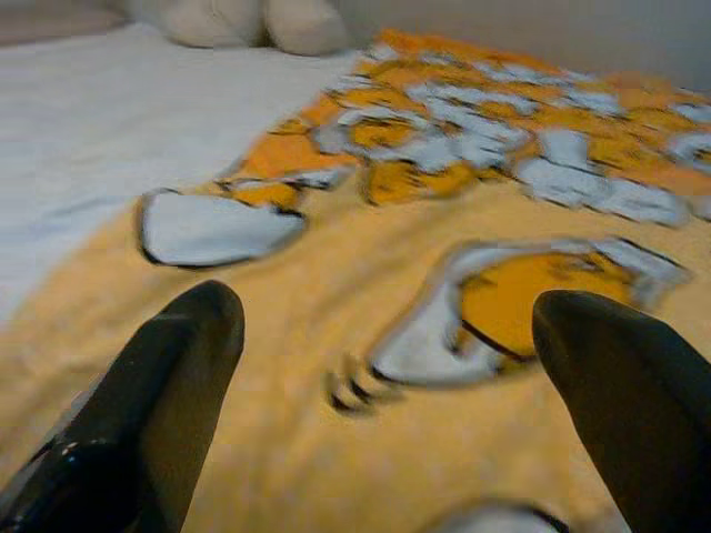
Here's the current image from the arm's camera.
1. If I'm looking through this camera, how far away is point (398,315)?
Approx. 30.9cm.
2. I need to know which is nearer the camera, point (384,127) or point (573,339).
Point (573,339).
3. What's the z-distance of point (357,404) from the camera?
Approx. 25.8cm.
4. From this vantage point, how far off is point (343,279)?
Approx. 33.7cm.
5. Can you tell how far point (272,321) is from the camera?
Approx. 29.7cm.
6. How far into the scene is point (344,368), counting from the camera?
Approx. 27.5cm.
